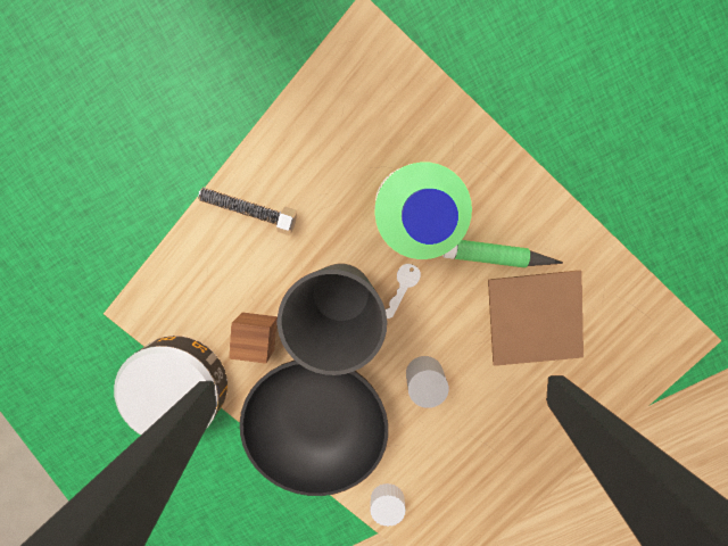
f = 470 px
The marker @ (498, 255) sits 14.5 inches from the camera.
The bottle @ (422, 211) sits 9.9 inches from the camera.
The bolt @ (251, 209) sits 14.5 inches from the camera.
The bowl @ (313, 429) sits 16.3 inches from the camera.
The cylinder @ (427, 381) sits 14.8 inches from the camera.
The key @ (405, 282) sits 15.3 inches from the camera.
